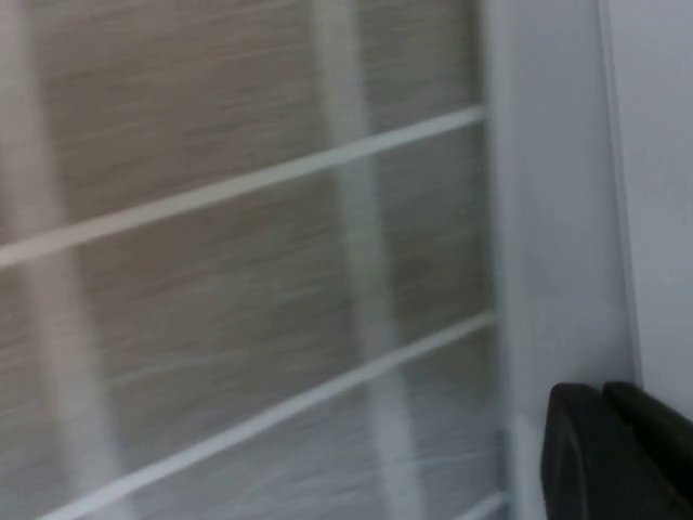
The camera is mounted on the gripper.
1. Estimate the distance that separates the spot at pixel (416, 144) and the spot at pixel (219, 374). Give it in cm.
Straight line: 6cm.
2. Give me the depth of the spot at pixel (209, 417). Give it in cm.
Somewhere near 12cm.
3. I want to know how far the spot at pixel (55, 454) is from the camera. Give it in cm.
I'd say 11cm.
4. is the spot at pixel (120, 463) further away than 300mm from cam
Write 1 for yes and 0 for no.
0
